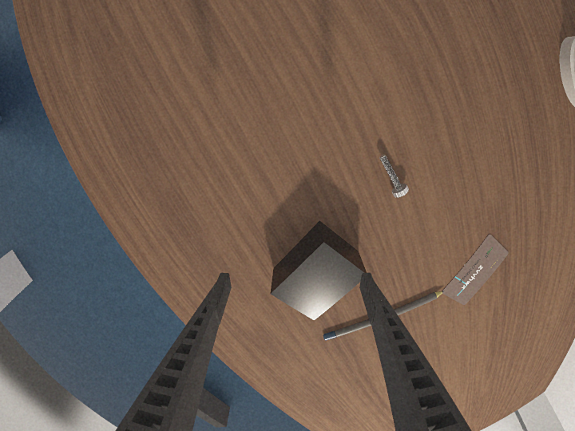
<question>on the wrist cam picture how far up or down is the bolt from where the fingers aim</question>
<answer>Nudge it 3.1cm up.</answer>
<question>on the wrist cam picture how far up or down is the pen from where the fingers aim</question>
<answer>Nudge it 12.6cm down.</answer>
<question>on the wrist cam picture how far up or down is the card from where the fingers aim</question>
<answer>Nudge it 6.7cm down.</answer>
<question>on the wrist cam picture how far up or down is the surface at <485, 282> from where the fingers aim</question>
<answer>Nudge it 8.7cm down.</answer>
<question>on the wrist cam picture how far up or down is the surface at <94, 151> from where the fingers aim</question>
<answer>Nudge it 6.5cm up.</answer>
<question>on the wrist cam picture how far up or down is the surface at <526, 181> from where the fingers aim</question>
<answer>Nudge it 4.2cm up.</answer>
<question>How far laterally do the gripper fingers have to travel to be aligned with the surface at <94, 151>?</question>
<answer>For the surface at <94, 151>: 19.3cm left.</answer>
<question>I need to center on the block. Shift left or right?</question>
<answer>It's right for the block.</answer>
